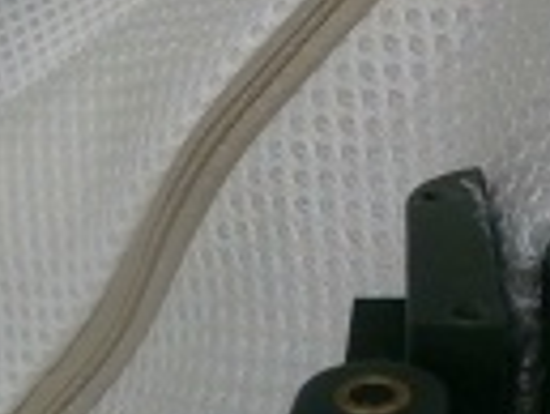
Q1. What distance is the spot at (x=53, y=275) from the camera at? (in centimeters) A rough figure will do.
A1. The camera is 19 centimeters from the spot at (x=53, y=275).

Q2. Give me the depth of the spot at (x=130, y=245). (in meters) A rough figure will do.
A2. 0.18 meters from the camera.

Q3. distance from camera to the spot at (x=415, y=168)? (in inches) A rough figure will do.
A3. That's 6 inches.

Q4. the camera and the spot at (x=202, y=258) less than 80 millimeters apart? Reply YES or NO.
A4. NO

